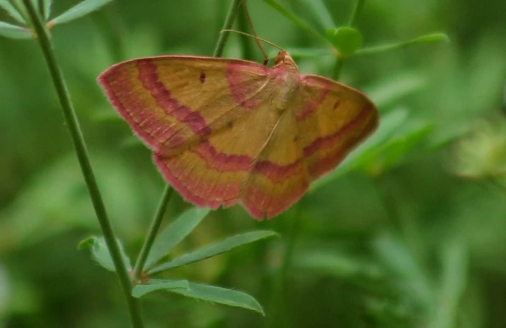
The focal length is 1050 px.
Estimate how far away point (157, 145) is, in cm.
9.2
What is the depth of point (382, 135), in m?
0.12
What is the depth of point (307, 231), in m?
0.13
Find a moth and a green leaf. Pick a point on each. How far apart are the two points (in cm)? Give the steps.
Moth: at (238, 126), depth: about 9.8 cm
Green leaf: at (214, 250), depth: about 8.9 cm
Gap in the image plane: about 1.1 cm
Depth gap = 9.8 - 8.9 = 0.9 cm
Straight-line distance = sqrt(gap in the image plane^2 + depth gap^2) = sqrt(1.1^2 + 0.9^2) = 1.4 cm
